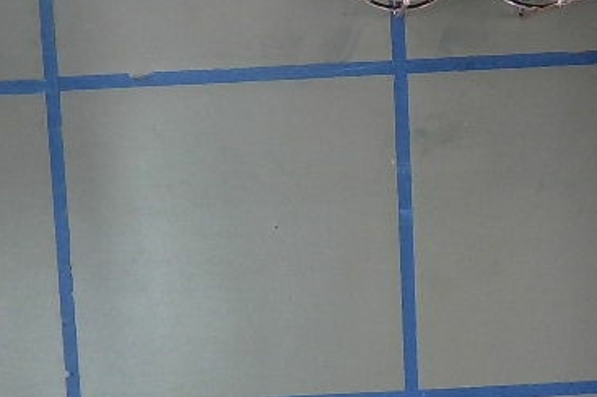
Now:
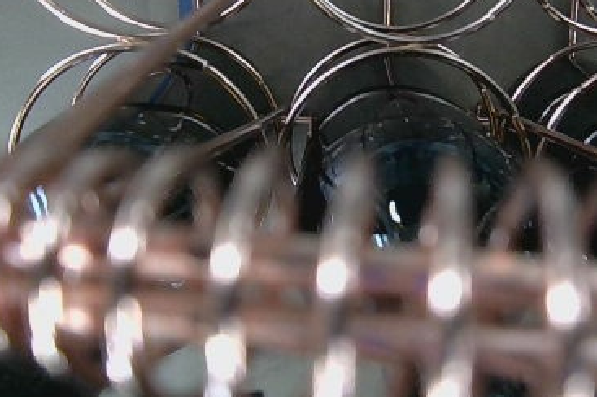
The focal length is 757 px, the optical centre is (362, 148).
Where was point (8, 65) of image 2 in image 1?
out of view
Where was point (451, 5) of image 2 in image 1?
out of view
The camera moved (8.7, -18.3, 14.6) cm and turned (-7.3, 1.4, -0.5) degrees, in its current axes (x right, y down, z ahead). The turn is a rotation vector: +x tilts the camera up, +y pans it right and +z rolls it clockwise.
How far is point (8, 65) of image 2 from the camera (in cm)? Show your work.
Match in image 1: out of view, so can't triangulate
Estimated depth ≈ 34.8 cm
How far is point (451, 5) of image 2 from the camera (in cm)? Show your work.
Match in image 1: out of view, so can't triangulate
Estimated depth ≈ 34.7 cm
